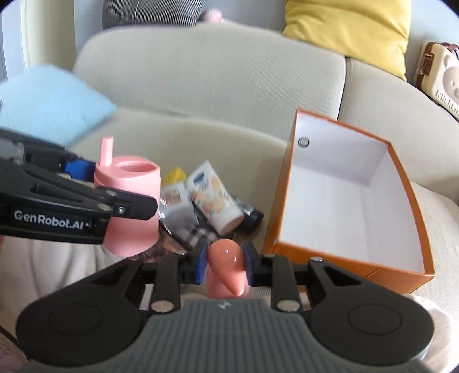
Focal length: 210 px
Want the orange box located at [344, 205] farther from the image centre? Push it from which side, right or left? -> left
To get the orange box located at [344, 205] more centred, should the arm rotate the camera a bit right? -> yes
